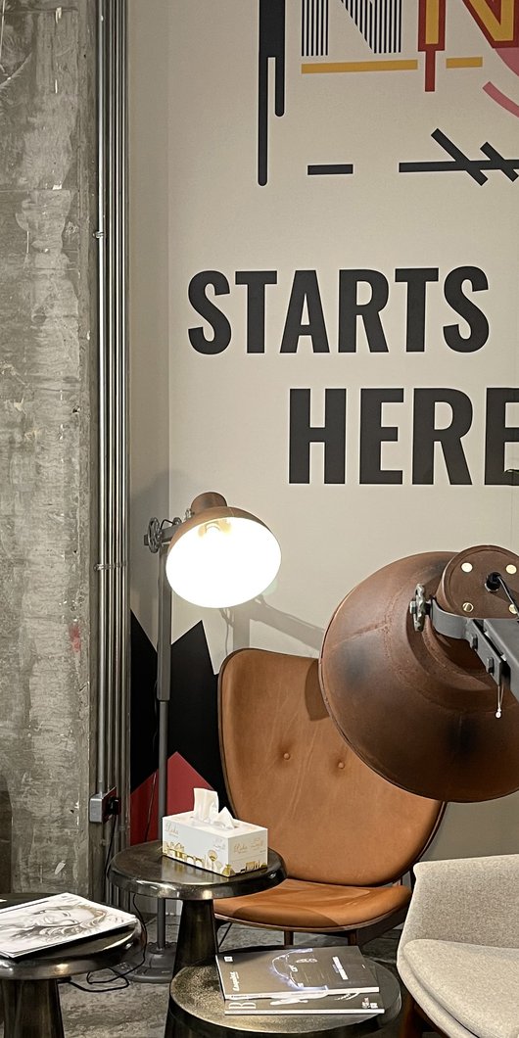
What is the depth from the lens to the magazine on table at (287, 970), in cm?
231.4
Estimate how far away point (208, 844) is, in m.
2.805
